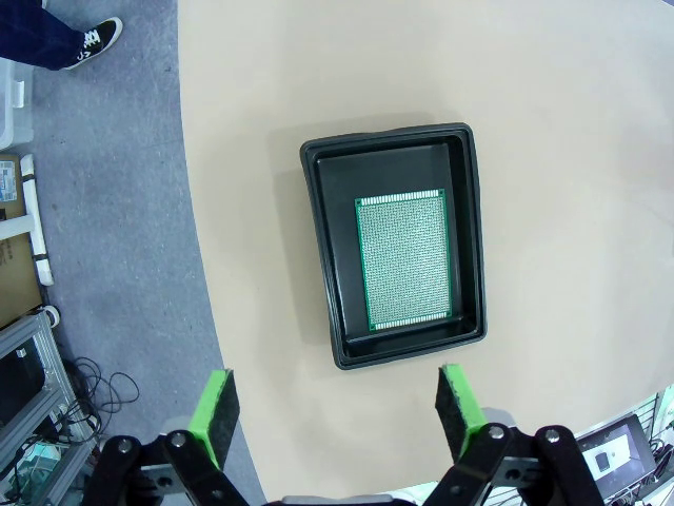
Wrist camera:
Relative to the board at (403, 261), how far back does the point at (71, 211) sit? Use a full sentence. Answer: The distance from the camera to the point at (71, 211) exceeds that to the board at (403, 261) by 0.763 meters.
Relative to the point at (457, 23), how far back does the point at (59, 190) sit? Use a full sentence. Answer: The distance from the camera to the point at (59, 190) exceeds that to the point at (457, 23) by 0.782 meters.
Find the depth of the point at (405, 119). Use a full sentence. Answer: The point at (405, 119) is at a depth of 0.301 meters.
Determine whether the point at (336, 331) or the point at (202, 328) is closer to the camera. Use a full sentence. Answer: For the point at (336, 331) versus the point at (202, 328), closer to the camera is the point at (336, 331).
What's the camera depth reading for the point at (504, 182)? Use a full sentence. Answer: The point at (504, 182) has a depth from the camera of 0.321 meters.
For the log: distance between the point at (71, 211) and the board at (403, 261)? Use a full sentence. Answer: The direct distance between the point at (71, 211) and the board at (403, 261) works out to 1.259 meters.
